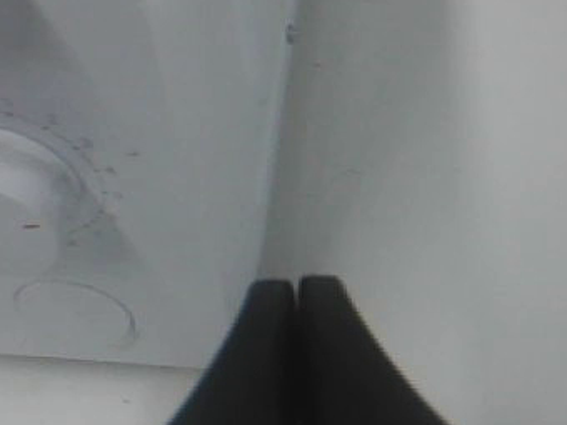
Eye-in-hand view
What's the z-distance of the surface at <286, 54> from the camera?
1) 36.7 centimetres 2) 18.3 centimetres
1) 36.7 centimetres
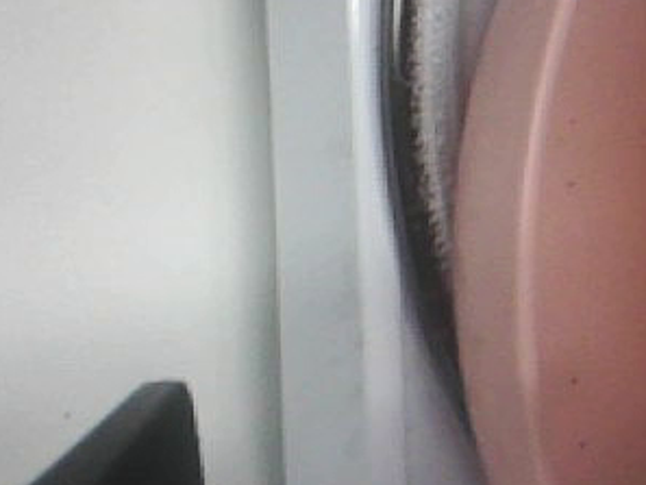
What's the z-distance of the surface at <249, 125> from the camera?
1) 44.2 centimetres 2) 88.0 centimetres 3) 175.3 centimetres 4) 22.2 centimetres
4) 22.2 centimetres
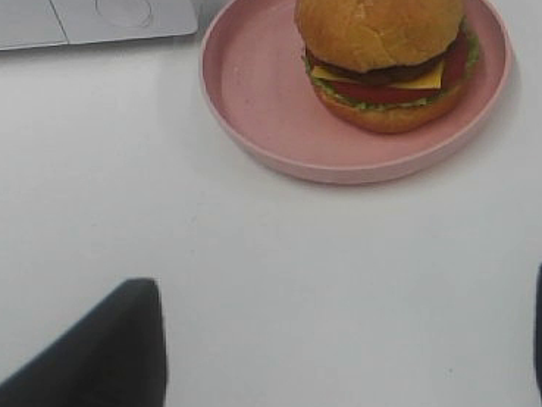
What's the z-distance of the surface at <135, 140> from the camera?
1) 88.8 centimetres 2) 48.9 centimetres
2) 48.9 centimetres
